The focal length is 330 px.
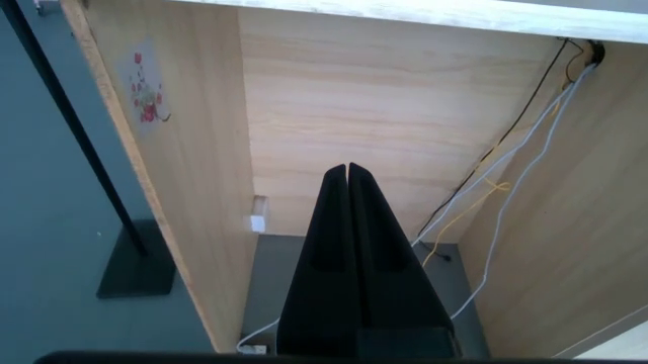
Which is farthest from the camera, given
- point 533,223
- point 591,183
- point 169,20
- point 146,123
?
point 533,223

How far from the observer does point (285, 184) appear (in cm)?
99.7

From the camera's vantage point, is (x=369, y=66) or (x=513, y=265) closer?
(x=369, y=66)

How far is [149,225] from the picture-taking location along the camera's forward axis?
108.4 centimetres

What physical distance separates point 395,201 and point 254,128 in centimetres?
48.6

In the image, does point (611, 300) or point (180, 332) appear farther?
point (180, 332)

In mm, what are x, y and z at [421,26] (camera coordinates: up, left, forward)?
(334, -200, 692)

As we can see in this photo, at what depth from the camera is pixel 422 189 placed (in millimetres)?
1019

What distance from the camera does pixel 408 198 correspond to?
104.6 cm

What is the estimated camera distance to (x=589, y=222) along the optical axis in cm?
68.3

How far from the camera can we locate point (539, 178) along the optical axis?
32.31 inches

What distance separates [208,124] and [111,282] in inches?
27.73

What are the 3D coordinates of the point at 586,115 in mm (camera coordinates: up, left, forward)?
(155, -541, 702)

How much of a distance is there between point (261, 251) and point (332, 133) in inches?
18.93

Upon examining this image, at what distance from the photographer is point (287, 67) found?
29.08 inches

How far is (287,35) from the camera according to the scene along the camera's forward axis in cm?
69.2

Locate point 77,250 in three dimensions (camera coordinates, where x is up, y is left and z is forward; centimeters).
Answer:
(-17.6, 72.9, 101.2)

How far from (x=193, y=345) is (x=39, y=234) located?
600 mm

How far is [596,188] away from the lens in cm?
67.2

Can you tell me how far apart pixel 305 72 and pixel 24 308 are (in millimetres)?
954

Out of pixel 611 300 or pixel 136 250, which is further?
pixel 136 250

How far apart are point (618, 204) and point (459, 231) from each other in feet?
1.763

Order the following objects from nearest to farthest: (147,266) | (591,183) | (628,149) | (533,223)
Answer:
(628,149)
(591,183)
(533,223)
(147,266)
